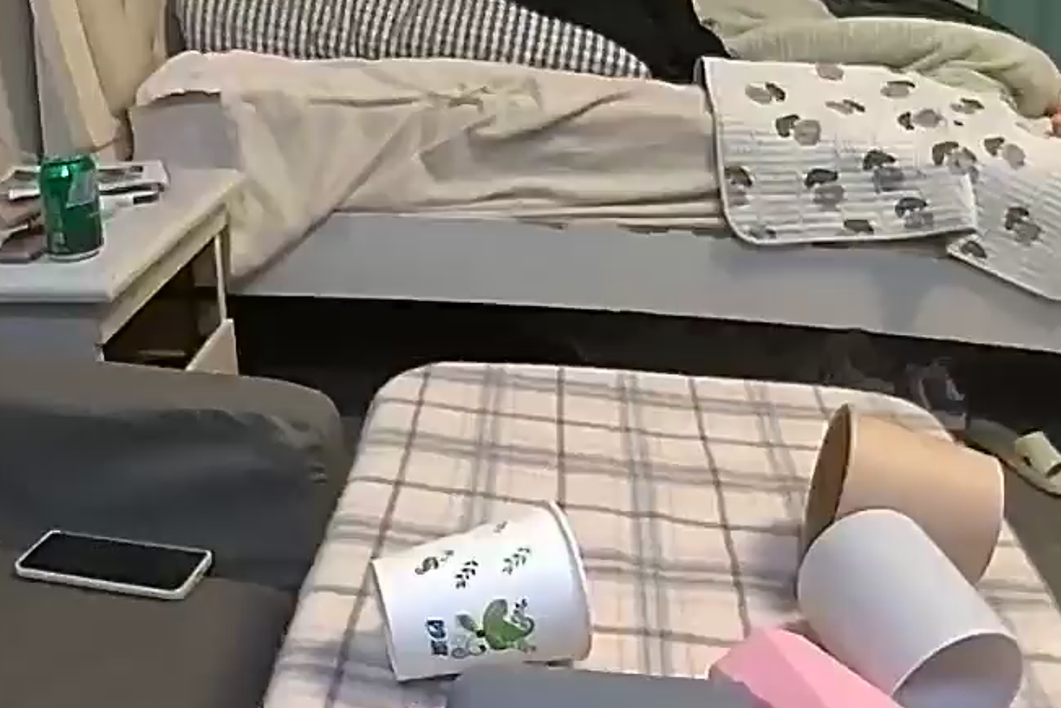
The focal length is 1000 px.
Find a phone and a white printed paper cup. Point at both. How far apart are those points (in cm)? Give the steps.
Phone: pixel (67, 557), depth ≈ 80.6 cm
White printed paper cup: pixel (500, 588), depth ≈ 39.6 cm
Offset across the image ≈ 35.0 cm
Depth offset = 80.6 − 39.6 = 41.0 cm
Straight-line distance = √(offset across the image² + depth offset²) = √(35.0² + 41.0²) = 53.9 cm
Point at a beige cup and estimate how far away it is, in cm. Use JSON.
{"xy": [881, 463], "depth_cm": 44.5}
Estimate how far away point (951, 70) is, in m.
1.541
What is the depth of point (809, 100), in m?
1.368
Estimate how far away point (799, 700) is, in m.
0.338
